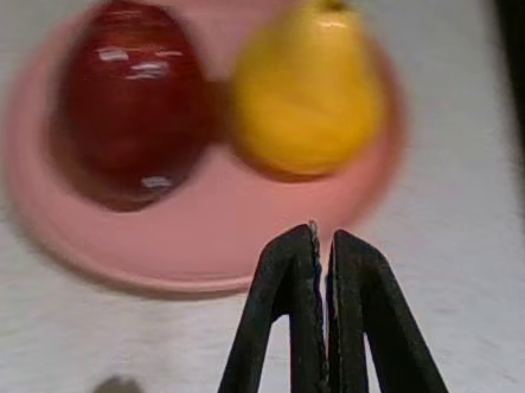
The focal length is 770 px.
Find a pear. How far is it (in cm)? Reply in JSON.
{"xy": [307, 89], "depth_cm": 32.1}
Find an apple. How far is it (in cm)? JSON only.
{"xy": [133, 92], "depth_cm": 30.6}
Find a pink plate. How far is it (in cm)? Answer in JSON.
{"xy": [180, 246], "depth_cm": 34.1}
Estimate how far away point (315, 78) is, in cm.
31.8
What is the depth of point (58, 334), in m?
0.323
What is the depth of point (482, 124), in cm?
37.7
